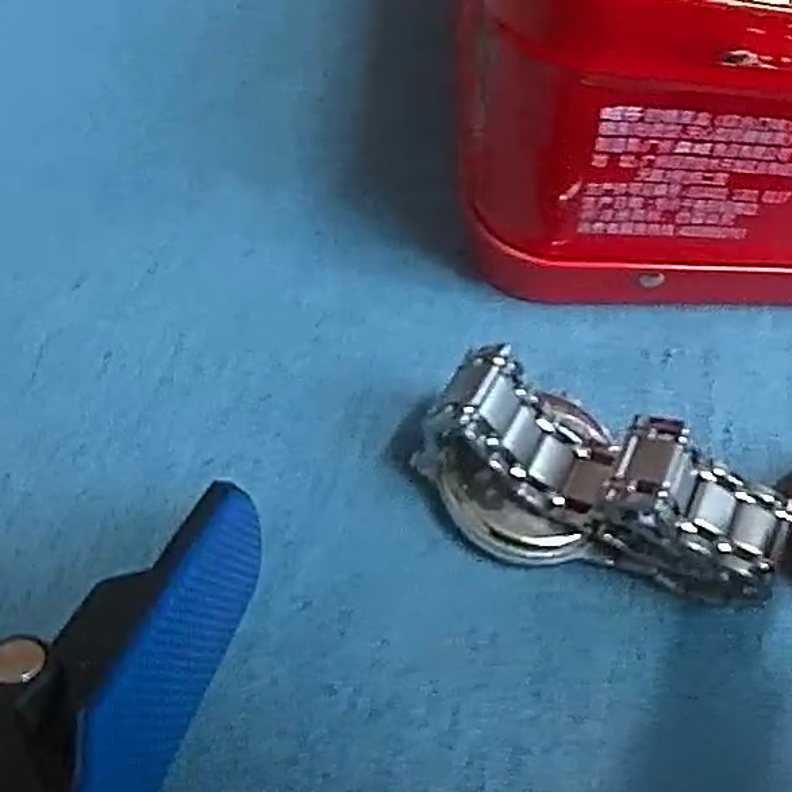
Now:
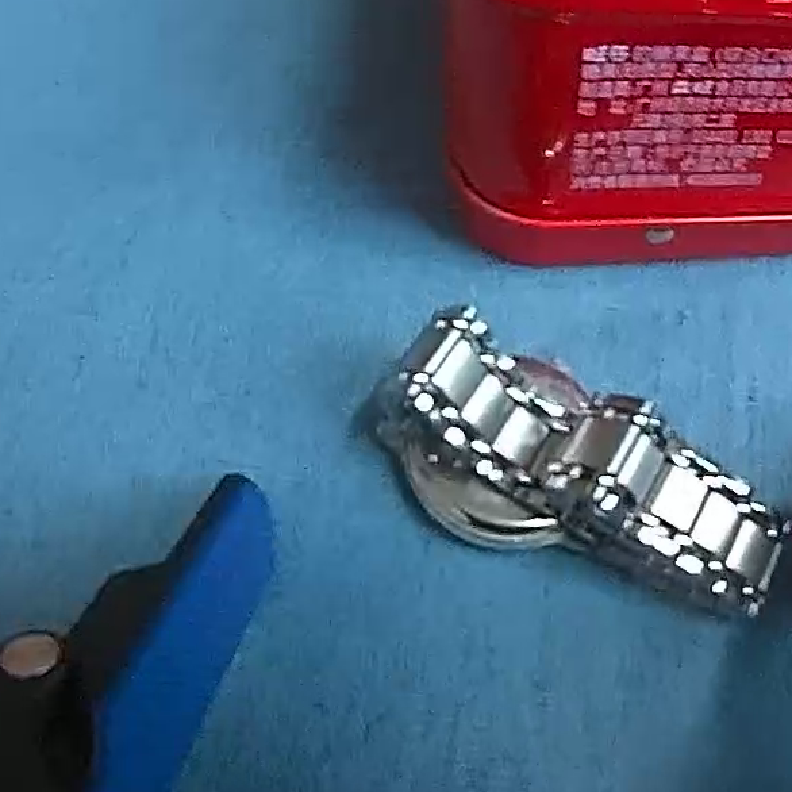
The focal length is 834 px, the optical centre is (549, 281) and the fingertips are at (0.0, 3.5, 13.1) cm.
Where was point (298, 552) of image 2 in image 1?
[309, 558]
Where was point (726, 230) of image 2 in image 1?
[712, 278]
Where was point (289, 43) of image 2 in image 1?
[305, 81]
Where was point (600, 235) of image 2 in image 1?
[600, 277]
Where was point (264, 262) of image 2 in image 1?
[282, 289]
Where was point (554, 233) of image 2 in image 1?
[559, 273]
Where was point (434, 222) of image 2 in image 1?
[445, 257]
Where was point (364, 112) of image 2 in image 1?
[376, 151]
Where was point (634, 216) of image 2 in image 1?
[631, 262]
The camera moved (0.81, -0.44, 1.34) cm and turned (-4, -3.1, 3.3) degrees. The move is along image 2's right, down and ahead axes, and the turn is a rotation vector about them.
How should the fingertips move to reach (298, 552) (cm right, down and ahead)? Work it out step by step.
In image 1: (309, 558)
Lens distortion: large, but it mostly cancels out here
Corrected for the turn = (309, 558) rotated by (4, 3.1, -3.3) degrees = (376, 503)
Parallax in x = 376 − 298 = 78 px
Pixels from centre = 376 − 549 = -173 px
Depth = (focal length × move right − pixels from centre × move ahead) / parallax = (834 × 0.81 − (-173) × 1.34) / 78 = (675.54 − (-231.82)) / 78 = 907.36 / 78 = 11.6 cm
Right of the camera ≈ -3.7 cm
Down from the camera ≈ 4.1 cm
Offset = (right, down, depth) − fingertips = (-3.7, 4.1, 11.6) − (0.0, 3.5, 13.1) = (-3.7, 0.6, -1.5) cm
Between the fingers? maybe
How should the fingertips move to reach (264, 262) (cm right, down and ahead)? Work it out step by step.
In image 1: (282, 289)
Lens distortion: small
Corrected for the turn = (282, 289) rotated by (4, 3.1, -3.3) degrees = (330, 245)
Parallax in x = 330 − 264 = 66 px
Pixels from centre = 330 − 549 = -219 px
Depth = (focal length × move right − pixels from centre × move ahead) / parallax = (834 × 0.81 − (-219) × 1.34) / 66 = (675.54 − (-293.46)) / 66 = 969 / 66 = 14.7 cm
Right of the camera ≈ -5.2 cm
Down from the camera ≈ -0.3 cm
Offset = (right, down, depth) − fingertips = (-5.2, -0.3, 14.7) − (0.0, 3.5, 13.1) = (-5.2, -3.8, 1.6) cm
Between the fingers? no
